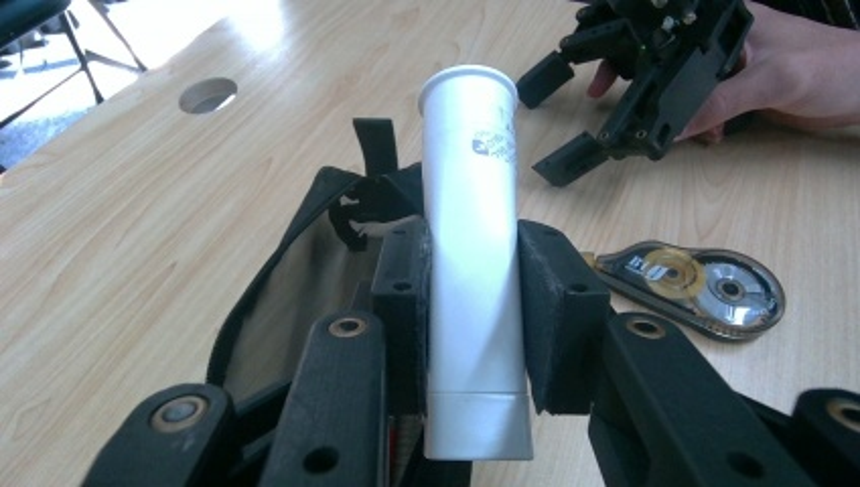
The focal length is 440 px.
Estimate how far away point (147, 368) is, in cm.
23.4
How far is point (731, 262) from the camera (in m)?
0.226
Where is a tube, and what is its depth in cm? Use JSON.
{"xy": [471, 252], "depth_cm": 9.4}
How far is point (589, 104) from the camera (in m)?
0.328
